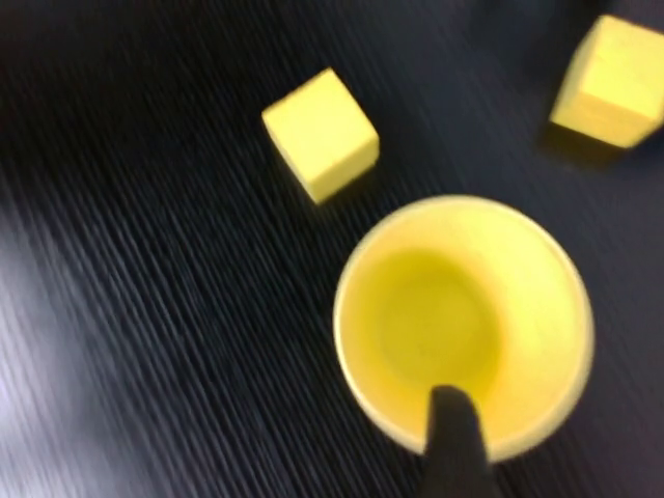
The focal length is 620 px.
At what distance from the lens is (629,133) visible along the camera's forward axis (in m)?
0.281

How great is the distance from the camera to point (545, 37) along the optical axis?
30.4 cm

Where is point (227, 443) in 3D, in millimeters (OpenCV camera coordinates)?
(-44, 85, 285)

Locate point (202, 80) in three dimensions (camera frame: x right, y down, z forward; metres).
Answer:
(-0.059, -0.087, 0.309)

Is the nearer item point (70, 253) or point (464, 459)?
point (464, 459)

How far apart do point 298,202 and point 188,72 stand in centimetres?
8.6

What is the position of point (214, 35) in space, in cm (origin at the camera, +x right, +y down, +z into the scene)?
(-5.4, -10.9, 31.2)

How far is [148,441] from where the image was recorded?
28.4 centimetres

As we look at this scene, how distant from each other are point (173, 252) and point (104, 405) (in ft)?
0.250

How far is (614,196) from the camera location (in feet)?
0.967

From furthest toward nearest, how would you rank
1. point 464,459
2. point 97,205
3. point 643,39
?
point 97,205
point 643,39
point 464,459

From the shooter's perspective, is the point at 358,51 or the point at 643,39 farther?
the point at 358,51

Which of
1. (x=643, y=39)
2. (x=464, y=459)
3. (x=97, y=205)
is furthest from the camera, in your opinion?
(x=97, y=205)

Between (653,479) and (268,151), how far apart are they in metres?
0.229

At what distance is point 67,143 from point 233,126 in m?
0.081

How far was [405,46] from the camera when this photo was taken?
1.007 ft

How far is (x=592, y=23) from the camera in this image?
304 millimetres

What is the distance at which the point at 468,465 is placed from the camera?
0.086 metres

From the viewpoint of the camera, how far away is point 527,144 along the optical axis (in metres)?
0.297

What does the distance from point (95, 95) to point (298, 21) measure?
10.6 centimetres

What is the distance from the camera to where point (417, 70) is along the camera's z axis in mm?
306

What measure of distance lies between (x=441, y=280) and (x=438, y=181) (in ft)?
0.173

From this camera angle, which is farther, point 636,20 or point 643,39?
point 636,20
